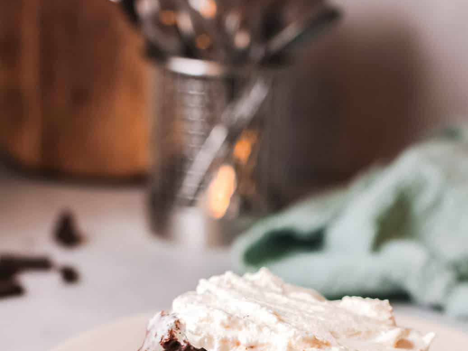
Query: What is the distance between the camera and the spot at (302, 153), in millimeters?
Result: 893
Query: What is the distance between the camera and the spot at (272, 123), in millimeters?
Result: 767
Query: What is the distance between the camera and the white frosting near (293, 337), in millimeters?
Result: 473
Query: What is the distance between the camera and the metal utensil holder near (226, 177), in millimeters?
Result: 753
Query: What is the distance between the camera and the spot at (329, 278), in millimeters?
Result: 661
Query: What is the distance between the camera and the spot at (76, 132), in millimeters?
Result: 846
